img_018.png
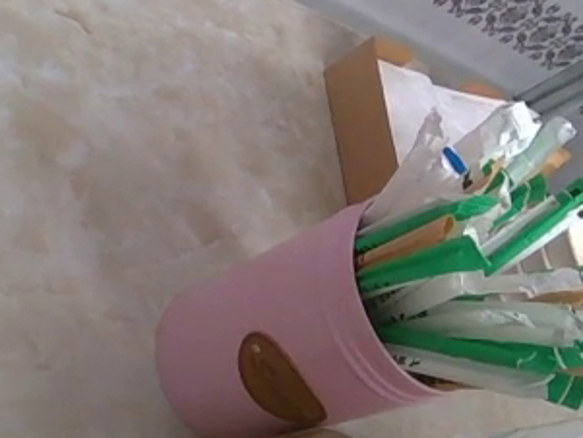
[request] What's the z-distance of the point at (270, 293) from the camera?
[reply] 15.1 inches.
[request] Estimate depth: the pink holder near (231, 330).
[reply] 15.7 inches.
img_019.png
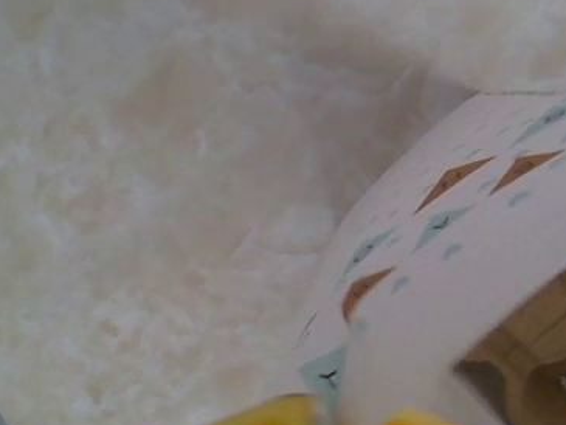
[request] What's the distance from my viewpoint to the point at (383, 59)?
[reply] 12.6 inches.
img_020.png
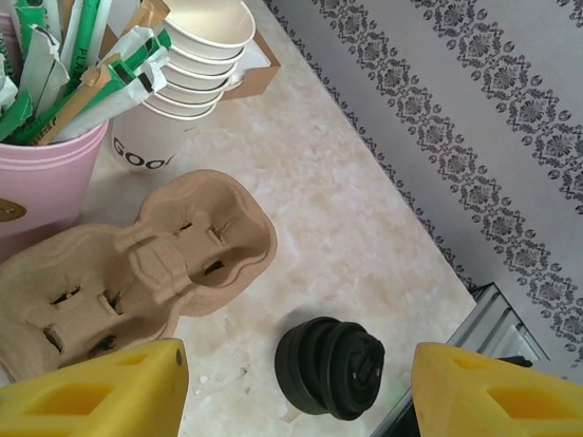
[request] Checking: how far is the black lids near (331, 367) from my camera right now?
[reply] 14.8 inches.
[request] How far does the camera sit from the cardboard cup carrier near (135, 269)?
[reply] 11.6 inches.
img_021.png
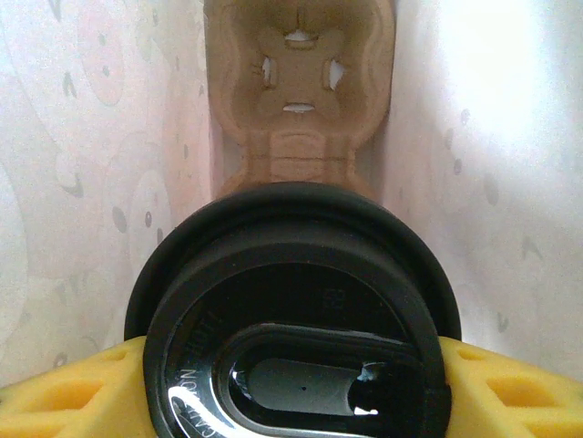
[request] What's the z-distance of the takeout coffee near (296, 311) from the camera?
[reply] 3.1 inches.
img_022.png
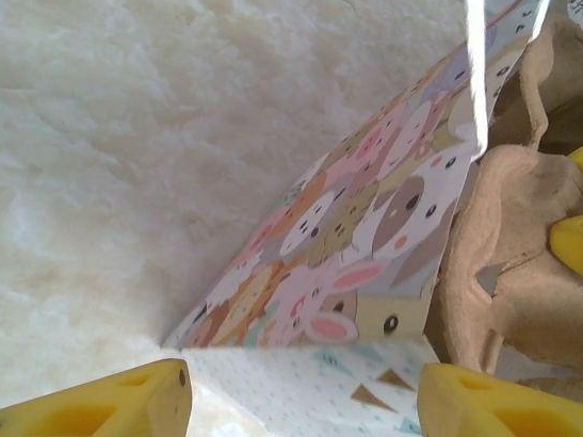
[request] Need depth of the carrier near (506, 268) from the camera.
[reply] 6.6 inches.
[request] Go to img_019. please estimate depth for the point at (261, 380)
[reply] 14.8 inches.
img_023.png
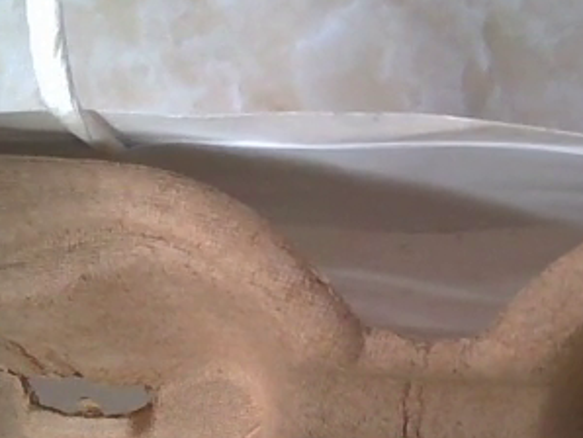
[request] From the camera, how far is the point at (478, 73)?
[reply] 14.7 inches.
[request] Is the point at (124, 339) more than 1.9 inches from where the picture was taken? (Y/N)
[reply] Y.
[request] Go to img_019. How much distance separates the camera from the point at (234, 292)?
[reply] 14.5 inches.
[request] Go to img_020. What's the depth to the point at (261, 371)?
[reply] 15.9 inches.
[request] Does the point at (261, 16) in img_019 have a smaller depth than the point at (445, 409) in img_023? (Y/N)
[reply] N.
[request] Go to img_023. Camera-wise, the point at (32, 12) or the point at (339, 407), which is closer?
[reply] The point at (339, 407).
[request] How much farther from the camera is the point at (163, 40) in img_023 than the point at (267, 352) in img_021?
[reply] 13.3 inches.
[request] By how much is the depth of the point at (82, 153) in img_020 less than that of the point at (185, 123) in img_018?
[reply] 10.8 inches.
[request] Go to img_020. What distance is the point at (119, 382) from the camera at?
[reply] 2.8 inches.
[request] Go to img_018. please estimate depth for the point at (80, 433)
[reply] 15.4 inches.
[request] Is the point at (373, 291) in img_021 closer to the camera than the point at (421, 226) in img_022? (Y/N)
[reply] Y.
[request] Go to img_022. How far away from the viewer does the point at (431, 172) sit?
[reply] 5.3 inches.
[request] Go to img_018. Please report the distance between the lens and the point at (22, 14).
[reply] 18.5 inches.
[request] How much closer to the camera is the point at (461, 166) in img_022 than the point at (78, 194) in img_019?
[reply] 10.2 inches.
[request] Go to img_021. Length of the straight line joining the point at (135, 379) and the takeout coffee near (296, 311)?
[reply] 1.5 inches.
